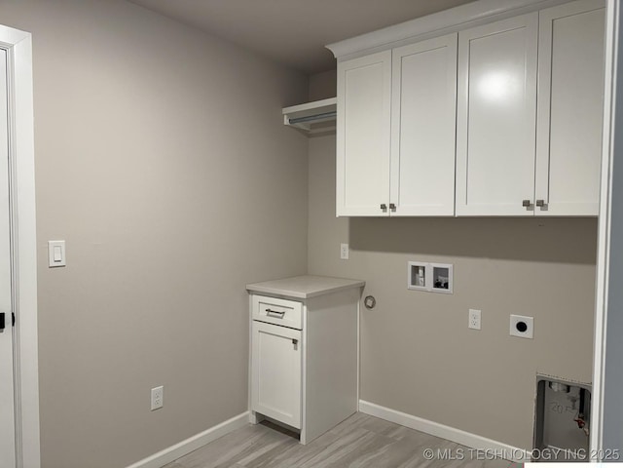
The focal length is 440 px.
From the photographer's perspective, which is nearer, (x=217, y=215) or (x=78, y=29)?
(x=78, y=29)

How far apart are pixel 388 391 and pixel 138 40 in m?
2.63

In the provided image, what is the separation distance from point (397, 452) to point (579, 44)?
91.1 inches

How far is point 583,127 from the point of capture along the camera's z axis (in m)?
1.93

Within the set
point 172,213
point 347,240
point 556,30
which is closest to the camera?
point 556,30

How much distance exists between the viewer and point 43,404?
77.3 inches

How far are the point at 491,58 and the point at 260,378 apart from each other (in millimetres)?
2320

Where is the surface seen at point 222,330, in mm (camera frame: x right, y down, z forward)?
(-567, 610, 2773)

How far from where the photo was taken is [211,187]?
2.69 m

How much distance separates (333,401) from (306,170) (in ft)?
5.56

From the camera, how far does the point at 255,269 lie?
2998mm

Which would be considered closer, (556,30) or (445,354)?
(556,30)

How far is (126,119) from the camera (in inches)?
88.4

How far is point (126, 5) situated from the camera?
87.1 inches

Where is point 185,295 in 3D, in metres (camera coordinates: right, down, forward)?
(-0.74, 0.36, 2.55)

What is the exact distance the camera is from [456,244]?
266cm

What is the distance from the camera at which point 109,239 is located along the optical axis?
2195mm

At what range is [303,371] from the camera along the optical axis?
2.64m

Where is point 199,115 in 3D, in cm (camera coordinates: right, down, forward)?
(-67, -71, 260)

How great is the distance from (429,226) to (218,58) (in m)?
1.69

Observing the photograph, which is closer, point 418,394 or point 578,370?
point 578,370

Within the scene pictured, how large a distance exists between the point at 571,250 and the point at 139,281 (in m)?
2.27

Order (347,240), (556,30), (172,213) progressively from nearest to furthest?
(556,30) < (172,213) < (347,240)
